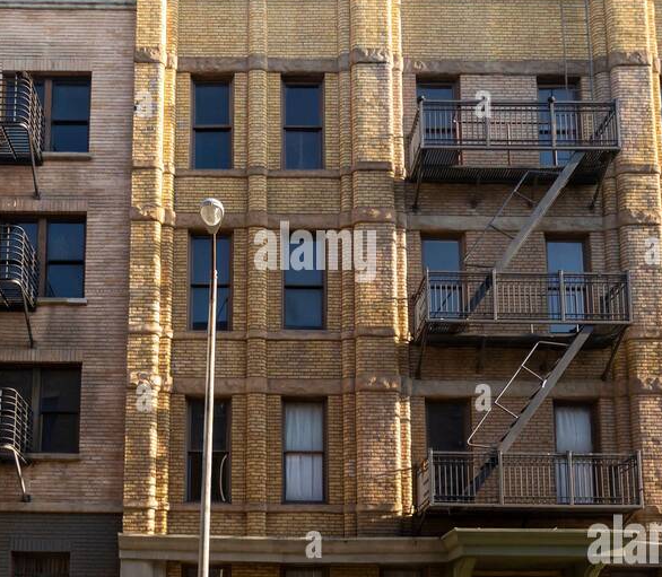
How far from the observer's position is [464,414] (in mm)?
25973

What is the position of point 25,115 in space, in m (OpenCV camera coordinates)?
(-6.11, -3.45, 26.90)

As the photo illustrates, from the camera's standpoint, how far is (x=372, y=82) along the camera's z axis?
88.2ft

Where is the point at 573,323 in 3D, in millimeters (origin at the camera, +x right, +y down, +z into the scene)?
(4544, 658, 25315)

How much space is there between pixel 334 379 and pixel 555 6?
358 inches

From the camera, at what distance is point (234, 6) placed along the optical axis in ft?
90.4

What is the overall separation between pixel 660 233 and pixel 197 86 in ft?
31.9

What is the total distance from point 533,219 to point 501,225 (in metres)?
0.91

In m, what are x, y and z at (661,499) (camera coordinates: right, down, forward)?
(6.18, 3.95, 25.22)

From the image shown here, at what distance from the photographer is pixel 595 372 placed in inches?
1032

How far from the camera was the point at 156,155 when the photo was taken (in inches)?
1037

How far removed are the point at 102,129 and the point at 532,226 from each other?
8709mm

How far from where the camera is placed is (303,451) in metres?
25.6

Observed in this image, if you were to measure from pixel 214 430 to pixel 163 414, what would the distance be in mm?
1149

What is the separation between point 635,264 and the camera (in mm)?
26345

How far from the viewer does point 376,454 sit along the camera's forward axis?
82.5 ft

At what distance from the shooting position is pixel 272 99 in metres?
27.1

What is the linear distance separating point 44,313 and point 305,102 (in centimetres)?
679
